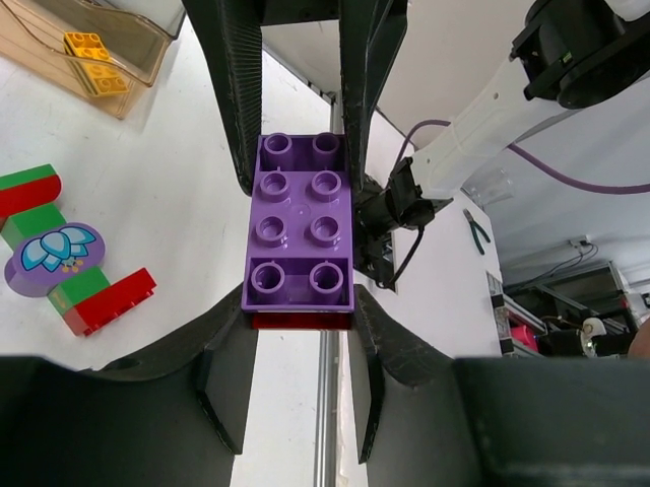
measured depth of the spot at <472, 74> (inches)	29.9
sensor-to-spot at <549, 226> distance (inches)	87.6
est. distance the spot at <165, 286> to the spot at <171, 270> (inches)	0.7
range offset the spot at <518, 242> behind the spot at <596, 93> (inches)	82.4
